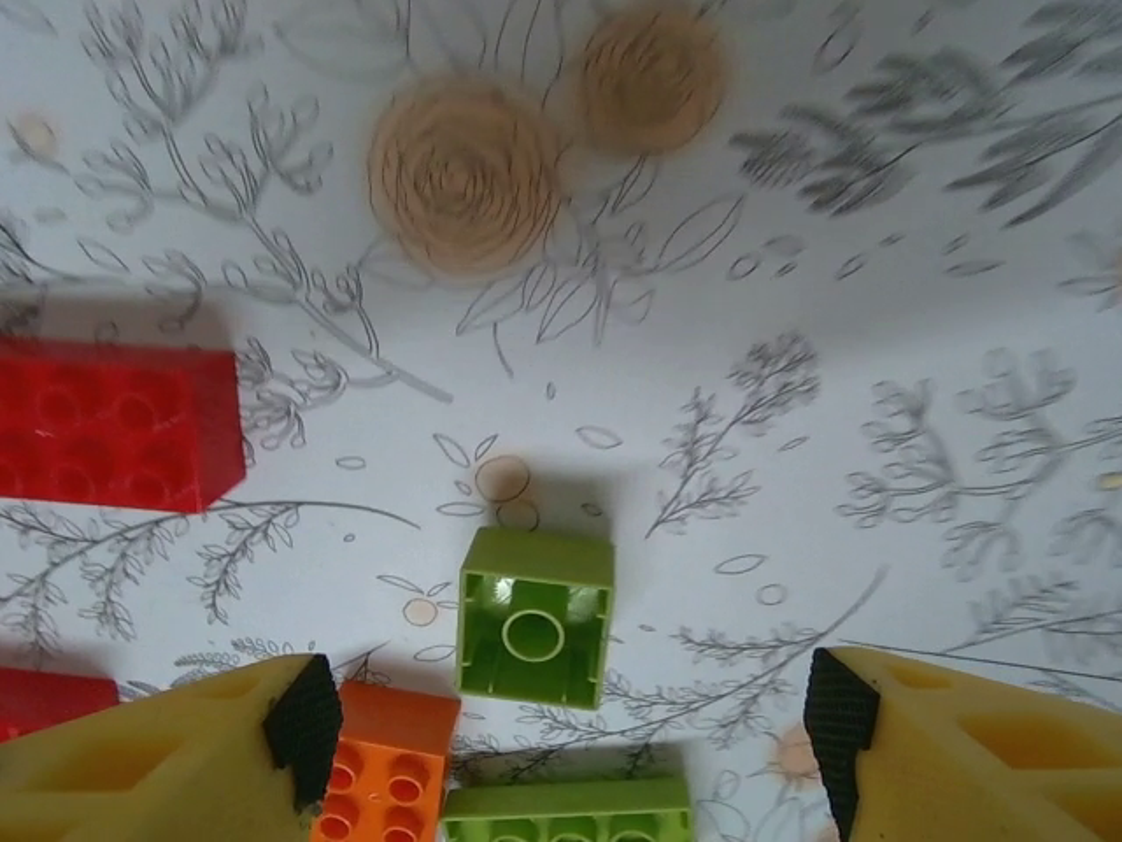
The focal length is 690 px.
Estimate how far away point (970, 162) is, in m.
0.13
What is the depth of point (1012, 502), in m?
0.15
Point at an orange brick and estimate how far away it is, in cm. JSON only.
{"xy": [395, 741], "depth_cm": 16.3}
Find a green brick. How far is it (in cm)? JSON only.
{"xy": [535, 588], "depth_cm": 14.8}
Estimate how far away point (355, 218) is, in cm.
14.1
